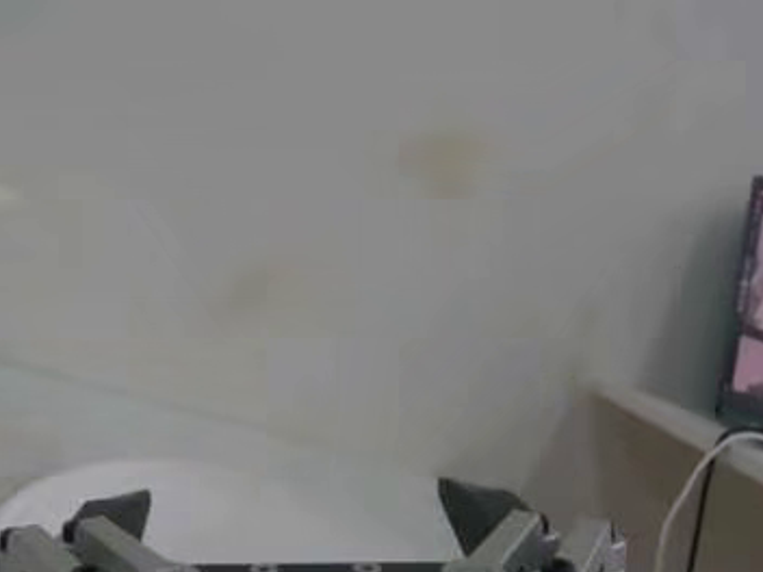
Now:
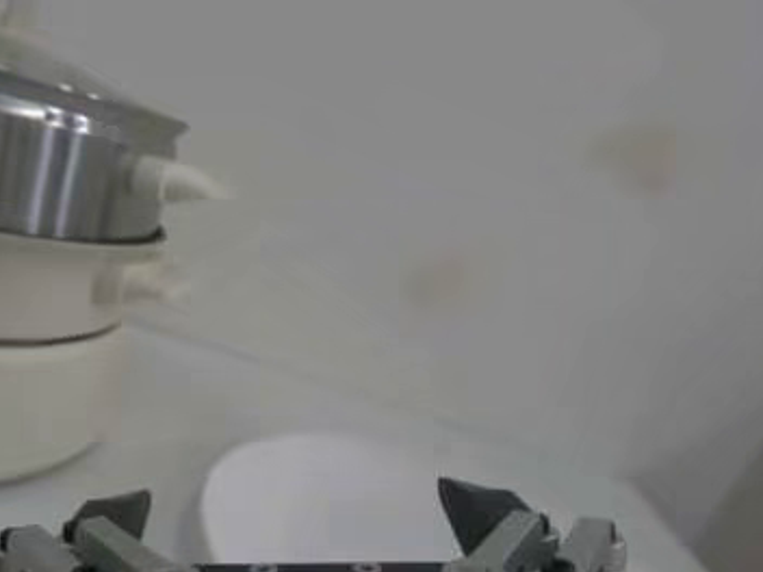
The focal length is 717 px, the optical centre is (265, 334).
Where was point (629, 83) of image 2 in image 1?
[428, 94]
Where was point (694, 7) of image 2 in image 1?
[482, 25]
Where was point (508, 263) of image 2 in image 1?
[322, 269]
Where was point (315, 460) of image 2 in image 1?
[125, 489]
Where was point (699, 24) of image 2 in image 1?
[487, 42]
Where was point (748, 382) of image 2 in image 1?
[541, 377]
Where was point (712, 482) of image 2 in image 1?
[513, 472]
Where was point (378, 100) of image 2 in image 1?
[186, 103]
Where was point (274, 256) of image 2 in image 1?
[81, 266]
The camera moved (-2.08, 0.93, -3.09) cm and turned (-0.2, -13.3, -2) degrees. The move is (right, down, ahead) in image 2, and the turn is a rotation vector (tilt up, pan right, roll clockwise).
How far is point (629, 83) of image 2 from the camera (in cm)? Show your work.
Match in image 1: (428, 94)
Lens distortion: small
Corrected for the turn = (428, 94) rotated by (0.2, 13.3, 2) degrees = (626, 79)
Disparity in y = 79 - 83 = -4 px, too small to triangulate
Depth by eye: about 68.0 cm
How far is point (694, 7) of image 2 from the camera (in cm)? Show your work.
Match in image 1: (482, 25)
Lens distortion: small
Corrected for the turn = (482, 25) rotated by (0.2, 13.3, 2) degrees = (694, 0)
Disparity in y = 0 - 7 = -7 px, too small to triangulate
Depth by eye: about 66.0 cm
